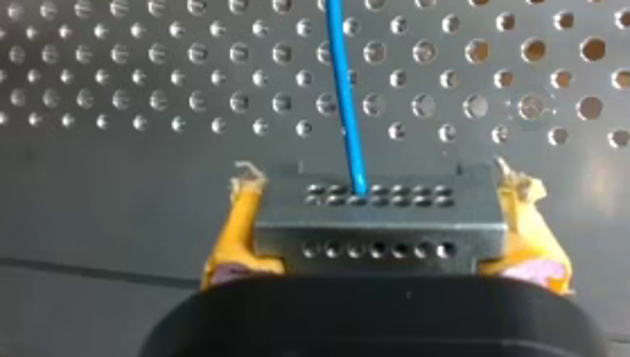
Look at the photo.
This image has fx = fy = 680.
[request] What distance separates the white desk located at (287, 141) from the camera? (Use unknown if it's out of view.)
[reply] unknown
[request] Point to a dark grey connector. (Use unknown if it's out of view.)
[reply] (375, 224)
